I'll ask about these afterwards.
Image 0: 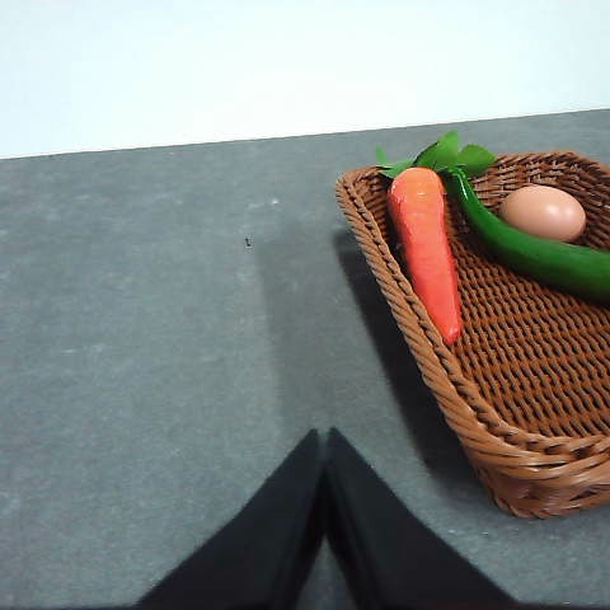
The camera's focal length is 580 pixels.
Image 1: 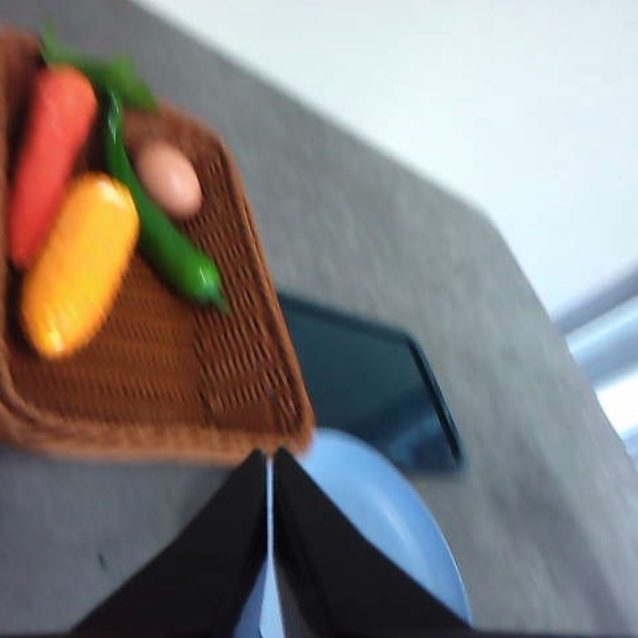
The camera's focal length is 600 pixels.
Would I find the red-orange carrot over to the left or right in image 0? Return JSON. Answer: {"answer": "right"}
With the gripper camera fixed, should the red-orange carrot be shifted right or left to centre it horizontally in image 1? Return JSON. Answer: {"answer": "right"}
